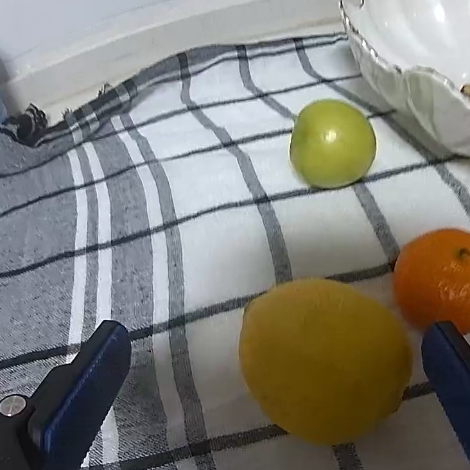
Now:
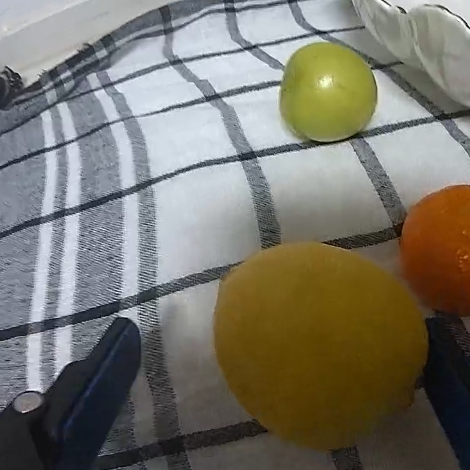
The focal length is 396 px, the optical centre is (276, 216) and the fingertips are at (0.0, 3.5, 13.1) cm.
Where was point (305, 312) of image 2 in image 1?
[314, 334]
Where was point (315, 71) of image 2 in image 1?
[321, 127]
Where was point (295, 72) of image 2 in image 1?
[303, 128]
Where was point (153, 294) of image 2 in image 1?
[182, 321]
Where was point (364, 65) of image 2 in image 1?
[364, 116]
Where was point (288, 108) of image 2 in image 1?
[297, 159]
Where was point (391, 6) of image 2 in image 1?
[388, 65]
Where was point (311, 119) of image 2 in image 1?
[317, 169]
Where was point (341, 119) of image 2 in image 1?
[344, 168]
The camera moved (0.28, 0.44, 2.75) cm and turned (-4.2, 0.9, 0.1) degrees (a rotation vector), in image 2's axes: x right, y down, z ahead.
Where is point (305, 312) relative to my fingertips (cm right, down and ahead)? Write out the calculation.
In image 1: (314, 334)
Lens distortion: small
With the camera's turn undone = (314, 334) rotated by (4.2, -0.9, -0.1) degrees = (307, 303)
Disparity in y = 303 - 312 = -9 px, too small to triangulate
Depth ≈ 8.9 cm
Right of the camera = (x - centre x) × depth / focal length = (305 - 276) × 8.9 / 396 = 0.7 cm
Down from the camera = (y - centre y) × depth / focal length = (312 - 216) × 8.9 / 396 = 2.2 cm
From the fingertips = (right, down, depth) - fingertips = (0.7, 2.2, 8.9) - (0.0, 3.5, 13.1) = (0.7, -1.3, -4.2) cm
Between the fingers? no
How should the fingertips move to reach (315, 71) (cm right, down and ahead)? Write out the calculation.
In image 1: (321, 127)
Lens distortion: too large to triangulate
Depth ≈ 16.7 cm
Right of the camera ≈ 1.8 cm
Down from the camera ≈ -6.4 cm
From the fingertips = (right, down, depth) - fingertips = (1.8, -6.4, 16.7) - (0.0, 3.5, 13.1) = (1.8, -9.9, 3.6) cm
Between the fingers? no
